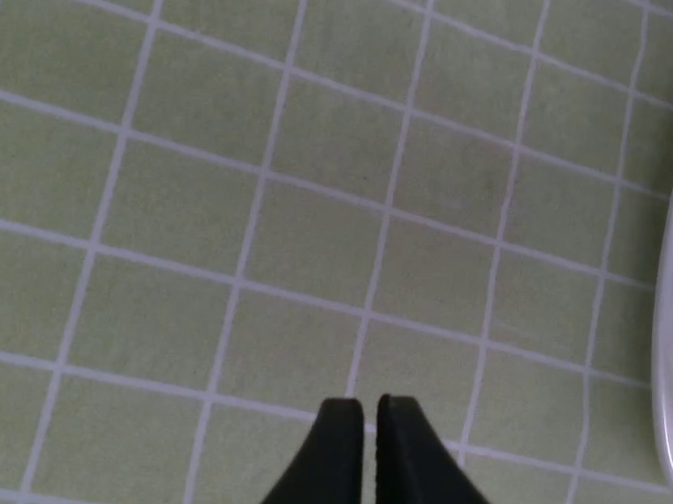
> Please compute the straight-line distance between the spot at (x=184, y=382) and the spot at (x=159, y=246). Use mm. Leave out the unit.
46
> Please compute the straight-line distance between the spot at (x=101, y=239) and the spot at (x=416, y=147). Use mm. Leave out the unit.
119
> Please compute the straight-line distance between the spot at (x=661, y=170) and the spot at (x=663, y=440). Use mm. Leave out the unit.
112
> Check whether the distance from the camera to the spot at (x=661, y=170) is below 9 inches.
No.
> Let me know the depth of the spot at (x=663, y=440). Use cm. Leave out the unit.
28.2
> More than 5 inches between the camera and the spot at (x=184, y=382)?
Yes.
